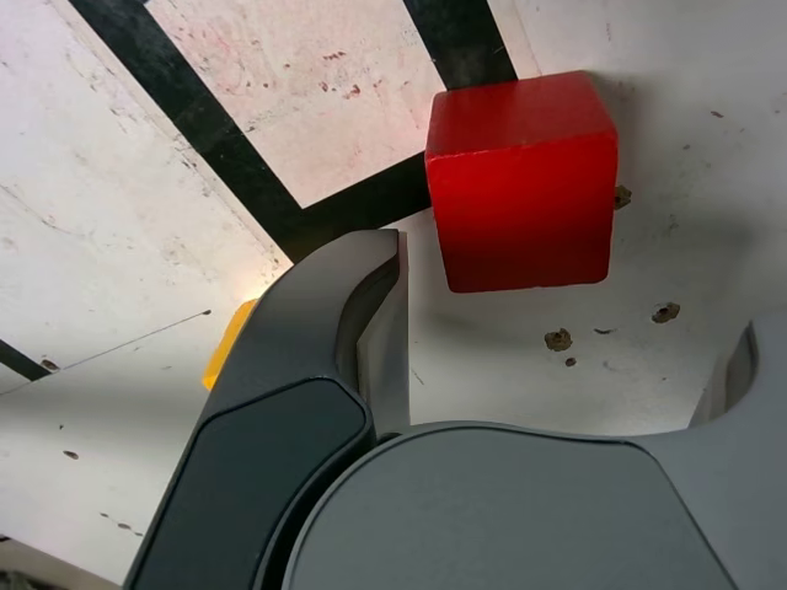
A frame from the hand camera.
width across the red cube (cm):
3.9
